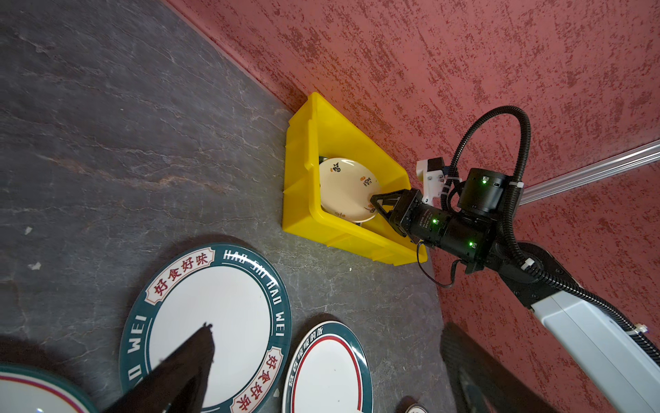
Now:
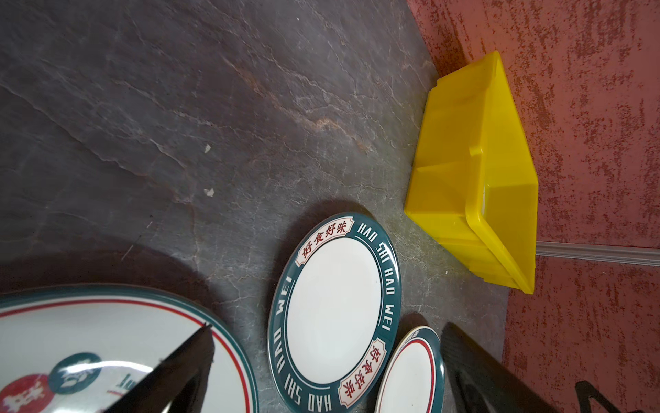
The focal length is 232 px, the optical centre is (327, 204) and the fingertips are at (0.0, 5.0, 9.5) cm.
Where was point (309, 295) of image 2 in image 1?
[175, 327]
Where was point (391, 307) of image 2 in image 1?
[281, 314]
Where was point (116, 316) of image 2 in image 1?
out of view
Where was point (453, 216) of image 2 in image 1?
[308, 219]
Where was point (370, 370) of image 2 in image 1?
[267, 378]
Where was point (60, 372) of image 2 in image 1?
out of view
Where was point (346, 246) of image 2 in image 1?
[215, 274]
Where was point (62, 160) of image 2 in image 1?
out of view
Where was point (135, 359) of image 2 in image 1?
out of view
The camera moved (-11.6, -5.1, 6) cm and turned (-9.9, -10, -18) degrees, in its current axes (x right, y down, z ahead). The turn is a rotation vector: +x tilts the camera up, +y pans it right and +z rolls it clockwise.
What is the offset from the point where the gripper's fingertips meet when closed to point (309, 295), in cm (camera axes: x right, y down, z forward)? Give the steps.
In image 1: (175, 327)
Lens distortion: small
Without the rotation = (175, 327) rotated by (9.9, 10, 18) degrees = (214, 233)
Parallax in x = 214 − 309 = -95 px
Pixels from centre = 214 − 327 = -113 px
Depth = (focal length × move right − pixels from centre × move ahead) ÷ parallax = (232 × (-11.6) − (-113) × 6) ÷ (-95) = (-2691.2 − (-678)) ÷ (-95) = -2013.2 ÷ (-95) = 21.2 cm
Right of the camera ≈ -1.7 cm
Down from the camera ≈ 7.7 cm
Offset = (right, down, depth) − fingertips = (-1.7, 7.7, 21.2) − (0.0, 5.0, 9.5) = (-1.7, 2.7, 11.7) cm
Is that point where the fingertips would close? no
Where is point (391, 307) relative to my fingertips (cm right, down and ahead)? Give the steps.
In image 1: (281, 314)
Lens distortion: small
Without the rotation = (281, 314) rotated by (9.9, 10, 18) degrees = (300, 255)
Parallax in x = 300 − 391 = -91 px
Pixels from centre = 300 − 327 = -27 px
Depth = (focal length × move right − pixels from centre × move ahead) ÷ parallax = (232 × (-11.6) − (-27) × 6) ÷ (-91) = (-2691.2 − (-162)) ÷ (-91) = -2529.2 ÷ (-91) = 27.8 cm
Right of the camera ≈ 7.6 cm
Down from the camera ≈ 11.5 cm
Offset = (right, down, depth) − fingertips = (7.6, 11.5, 27.8) − (0.0, 5.0, 9.5) = (7.6, 6.5, 18.3) cm
Is that point where the fingertips would close? no
